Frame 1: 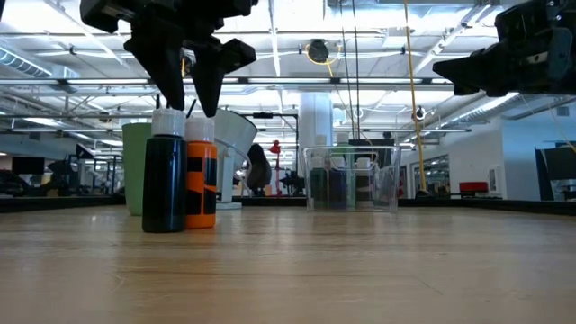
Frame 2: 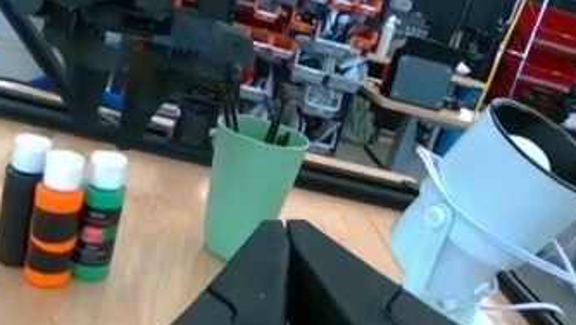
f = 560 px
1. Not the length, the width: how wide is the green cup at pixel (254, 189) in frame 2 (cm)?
6.7 cm
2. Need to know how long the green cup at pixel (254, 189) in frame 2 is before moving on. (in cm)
13.5 cm
